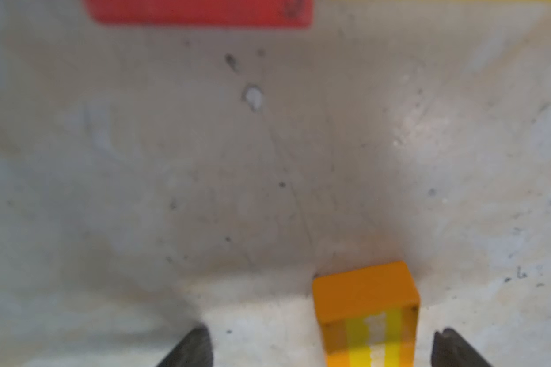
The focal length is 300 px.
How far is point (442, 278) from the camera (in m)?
0.094
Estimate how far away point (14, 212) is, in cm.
6.1
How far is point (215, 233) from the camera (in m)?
0.071
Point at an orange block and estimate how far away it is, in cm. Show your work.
Pixel: (367, 300)
Endpoints: (324, 347), (415, 328)
Apparent span = sqrt((415 - 324)^2 + (347 - 328)^2) = 93 px
True span: about 2.6 cm
Distance from the camera = focal length * true span / apparent span = 300 * 2.6 / 93 = 8.4 cm
